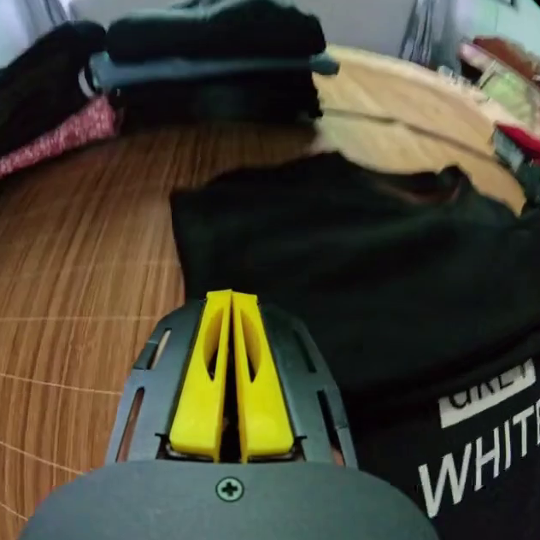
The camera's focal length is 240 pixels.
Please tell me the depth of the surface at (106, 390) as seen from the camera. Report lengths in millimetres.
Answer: 166
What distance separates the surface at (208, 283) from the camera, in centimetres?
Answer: 20.1
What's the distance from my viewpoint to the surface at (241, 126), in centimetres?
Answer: 40.2
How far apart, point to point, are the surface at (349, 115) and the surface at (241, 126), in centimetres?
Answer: 24.5
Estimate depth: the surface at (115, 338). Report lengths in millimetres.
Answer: 193
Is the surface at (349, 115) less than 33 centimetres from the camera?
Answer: no
